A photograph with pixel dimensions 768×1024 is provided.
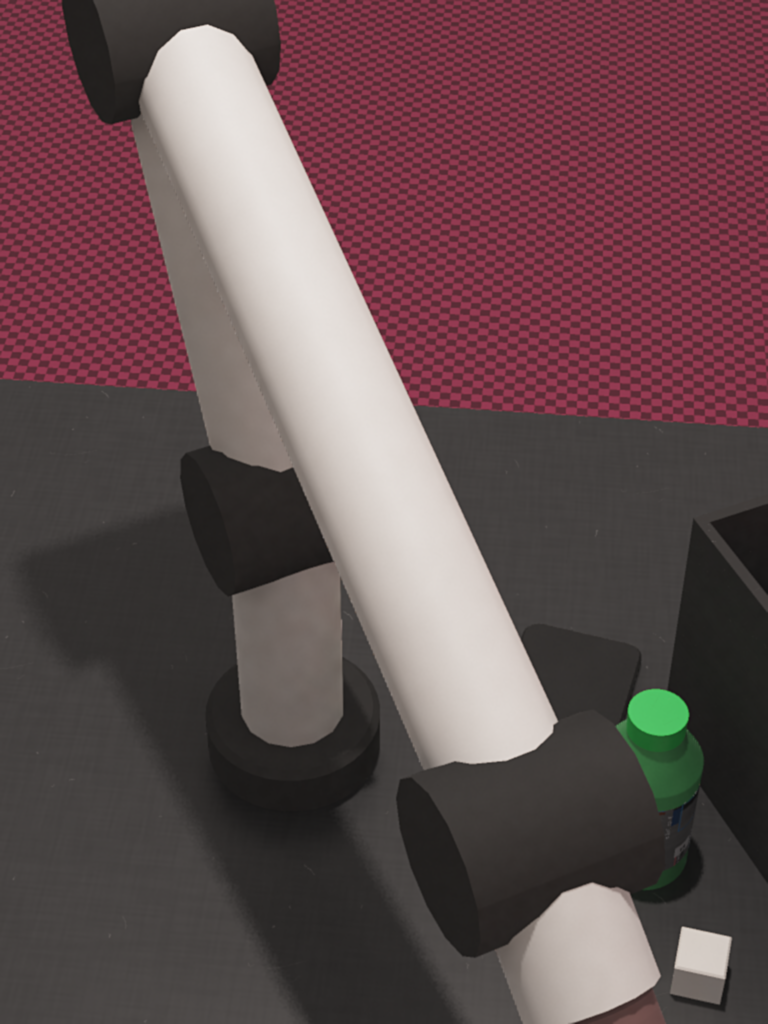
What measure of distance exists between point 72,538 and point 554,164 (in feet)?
6.27

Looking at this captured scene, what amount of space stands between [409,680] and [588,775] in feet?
0.27

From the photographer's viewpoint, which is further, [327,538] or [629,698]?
[629,698]

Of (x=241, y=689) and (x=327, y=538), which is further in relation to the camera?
(x=241, y=689)

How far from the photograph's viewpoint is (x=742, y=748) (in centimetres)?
103.3

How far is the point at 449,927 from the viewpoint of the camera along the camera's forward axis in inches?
30.47

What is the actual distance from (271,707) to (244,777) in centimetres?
4.6

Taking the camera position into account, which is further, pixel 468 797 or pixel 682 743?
pixel 682 743

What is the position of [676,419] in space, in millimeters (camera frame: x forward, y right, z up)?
(2590, 385, 122)

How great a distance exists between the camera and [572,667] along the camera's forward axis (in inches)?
45.34

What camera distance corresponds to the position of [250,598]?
100.2 centimetres

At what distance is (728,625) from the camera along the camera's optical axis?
1.01 m

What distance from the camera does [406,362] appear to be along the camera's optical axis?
267.4 cm

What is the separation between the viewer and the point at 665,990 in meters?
1.00

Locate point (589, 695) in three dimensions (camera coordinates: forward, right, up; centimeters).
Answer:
(113.6, 11.9, -10.6)

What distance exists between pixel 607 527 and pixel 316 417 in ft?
1.53

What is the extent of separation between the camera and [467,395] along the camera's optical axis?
262.5 cm
